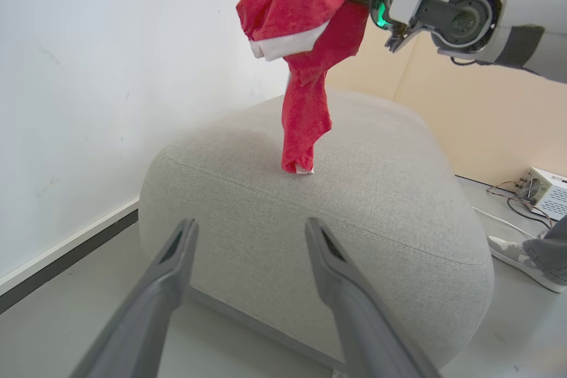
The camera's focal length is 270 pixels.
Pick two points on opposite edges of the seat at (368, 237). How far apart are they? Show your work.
True size ≈ 51.3 cm
Edges: (172, 142), (492, 298)
Size in the image = √((492 - 172)² + (298 - 142)²) = 356 px
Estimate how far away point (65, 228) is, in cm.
57.3
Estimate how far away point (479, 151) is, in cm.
131.4
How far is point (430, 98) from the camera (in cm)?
130.2
